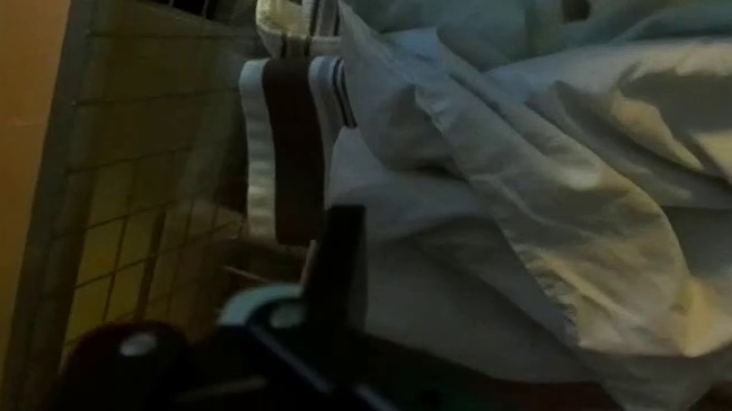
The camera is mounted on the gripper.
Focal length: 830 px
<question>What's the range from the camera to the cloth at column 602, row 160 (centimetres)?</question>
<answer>37.3</answer>
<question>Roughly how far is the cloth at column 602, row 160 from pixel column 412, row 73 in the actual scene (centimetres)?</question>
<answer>9.6</answer>
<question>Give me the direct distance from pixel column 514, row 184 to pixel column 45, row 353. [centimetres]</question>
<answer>24.7</answer>
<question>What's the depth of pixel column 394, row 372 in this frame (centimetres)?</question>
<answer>9.7</answer>
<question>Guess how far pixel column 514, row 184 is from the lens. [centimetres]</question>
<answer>37.5</answer>
